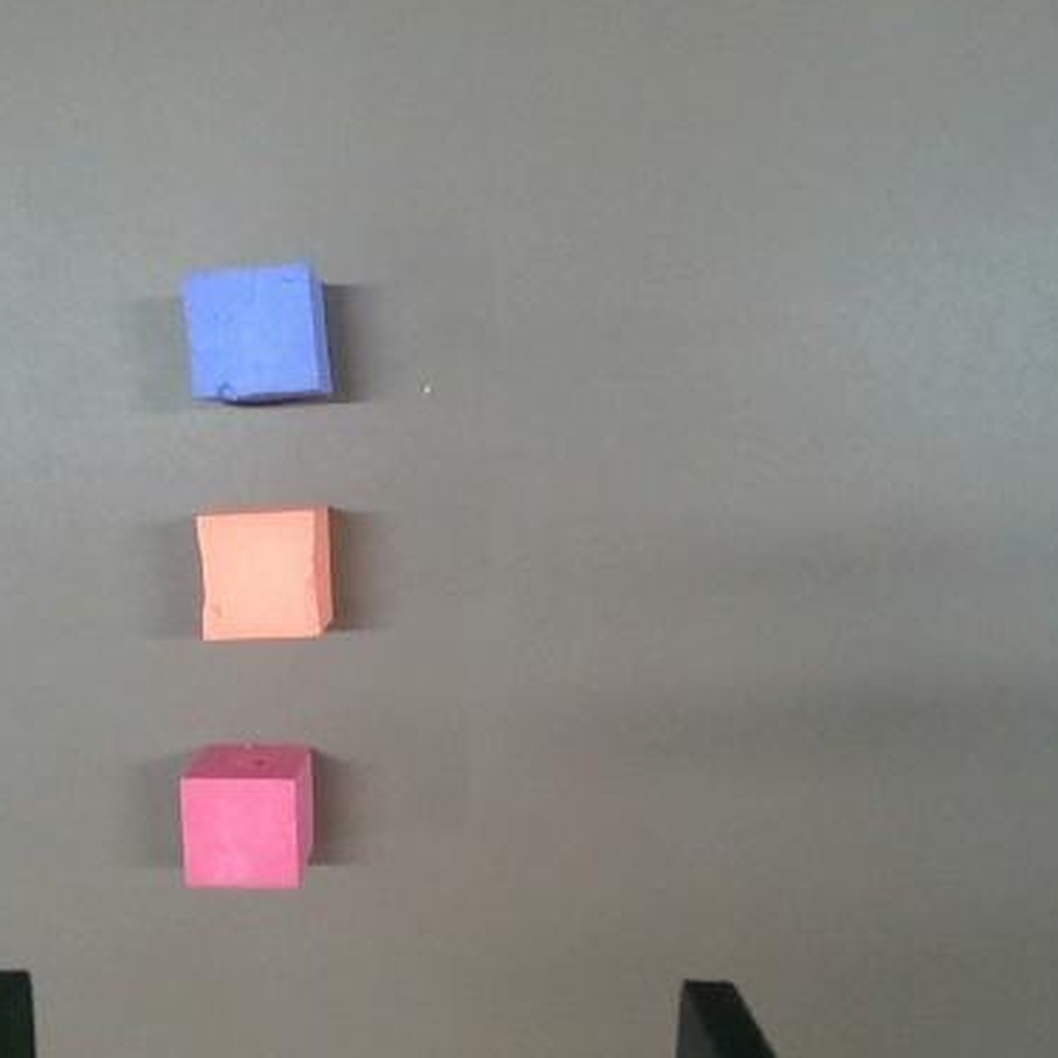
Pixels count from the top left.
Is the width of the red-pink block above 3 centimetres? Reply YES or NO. YES
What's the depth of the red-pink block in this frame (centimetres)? Roughly 55.7 centimetres
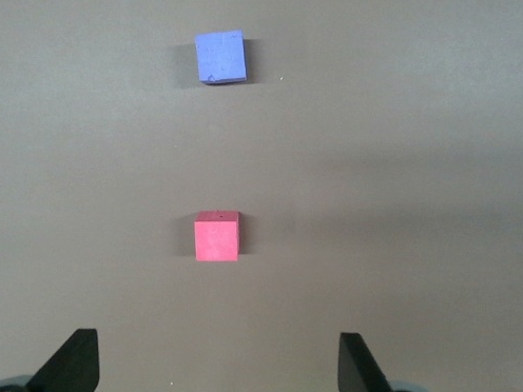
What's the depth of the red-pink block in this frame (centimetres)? Roughly 57.3 centimetres
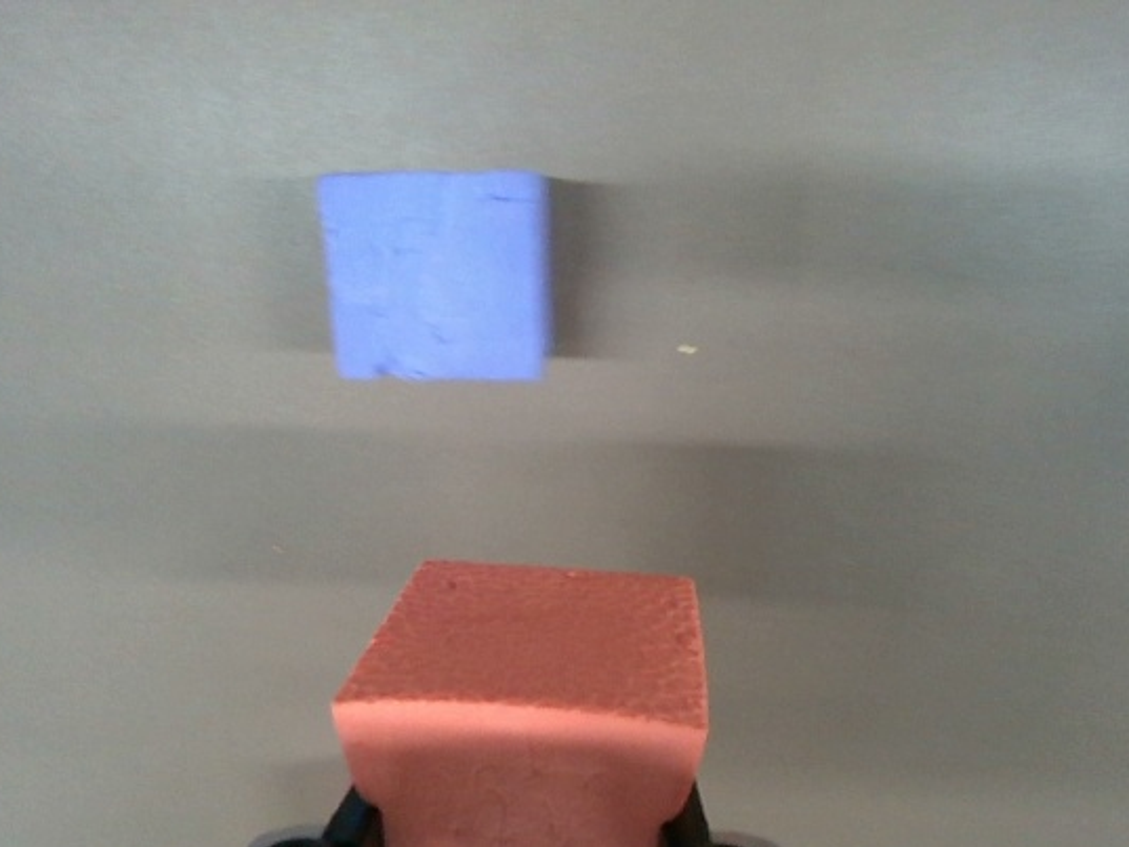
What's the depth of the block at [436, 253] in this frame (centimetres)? Roughly 23.1 centimetres
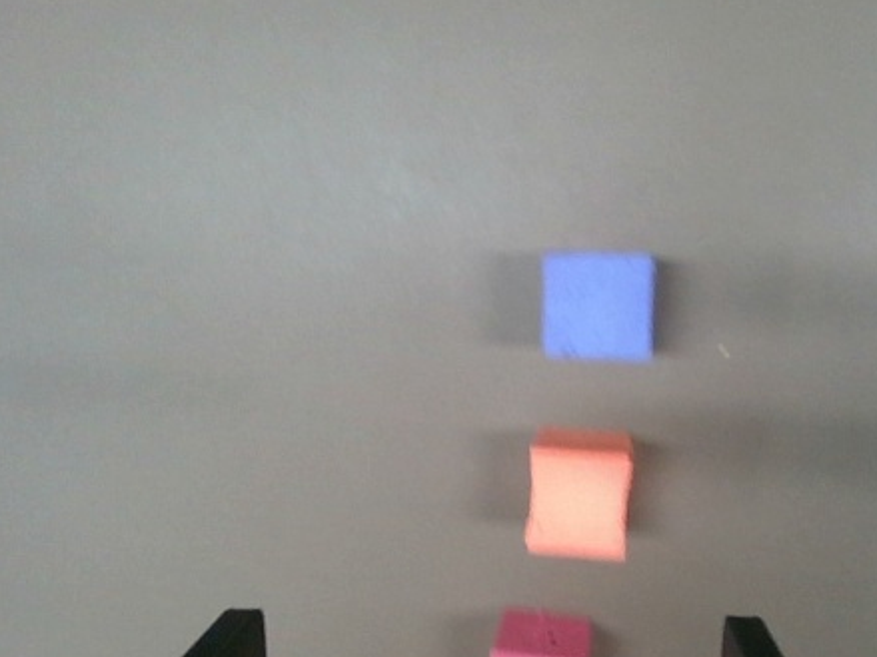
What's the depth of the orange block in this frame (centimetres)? Roughly 45.2 centimetres
